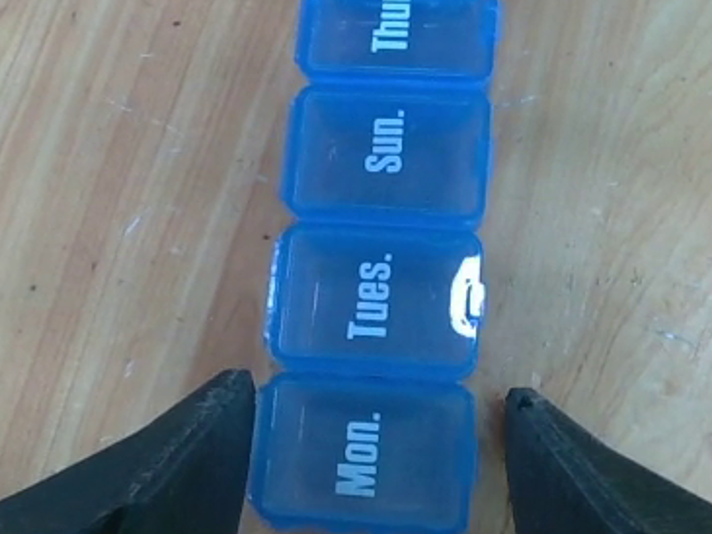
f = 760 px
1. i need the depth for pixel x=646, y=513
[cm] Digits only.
8.1
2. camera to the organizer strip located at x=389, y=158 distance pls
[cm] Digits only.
14.3
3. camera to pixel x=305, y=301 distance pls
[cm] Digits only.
13.9
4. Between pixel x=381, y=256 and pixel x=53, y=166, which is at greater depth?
pixel x=53, y=166
